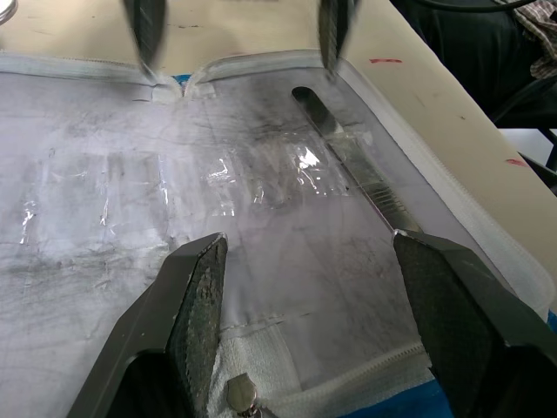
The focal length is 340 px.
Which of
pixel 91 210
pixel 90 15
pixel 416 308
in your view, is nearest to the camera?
pixel 416 308

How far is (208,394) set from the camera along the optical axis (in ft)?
0.240

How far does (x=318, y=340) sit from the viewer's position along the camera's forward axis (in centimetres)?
8.5

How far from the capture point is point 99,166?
114 millimetres

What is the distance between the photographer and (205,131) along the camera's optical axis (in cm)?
13.5

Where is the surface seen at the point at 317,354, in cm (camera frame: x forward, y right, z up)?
(8.3, 0.9, -3.5)

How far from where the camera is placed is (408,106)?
6.52 inches

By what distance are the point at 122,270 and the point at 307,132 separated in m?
0.086

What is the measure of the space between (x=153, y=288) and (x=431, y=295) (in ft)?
0.192

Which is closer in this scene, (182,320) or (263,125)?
(182,320)

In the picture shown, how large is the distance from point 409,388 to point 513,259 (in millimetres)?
57

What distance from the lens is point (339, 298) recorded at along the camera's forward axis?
0.093m

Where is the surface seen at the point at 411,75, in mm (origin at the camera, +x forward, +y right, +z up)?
(189, 73, 75)

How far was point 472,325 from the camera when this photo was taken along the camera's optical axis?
0.062m

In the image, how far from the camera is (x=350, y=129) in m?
0.145

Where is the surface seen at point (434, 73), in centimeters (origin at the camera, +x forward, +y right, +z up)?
(19.2, 8.8, 7.7)

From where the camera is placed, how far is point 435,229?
11.4cm

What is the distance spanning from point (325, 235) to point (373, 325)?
0.030 metres

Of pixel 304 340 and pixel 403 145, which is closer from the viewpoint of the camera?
pixel 304 340

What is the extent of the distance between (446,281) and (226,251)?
0.057 m

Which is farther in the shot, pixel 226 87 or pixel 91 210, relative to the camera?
pixel 226 87

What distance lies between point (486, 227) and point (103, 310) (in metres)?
0.120

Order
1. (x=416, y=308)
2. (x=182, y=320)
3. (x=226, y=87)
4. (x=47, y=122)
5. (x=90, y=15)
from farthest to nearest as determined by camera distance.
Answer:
(x=90, y=15), (x=226, y=87), (x=47, y=122), (x=416, y=308), (x=182, y=320)
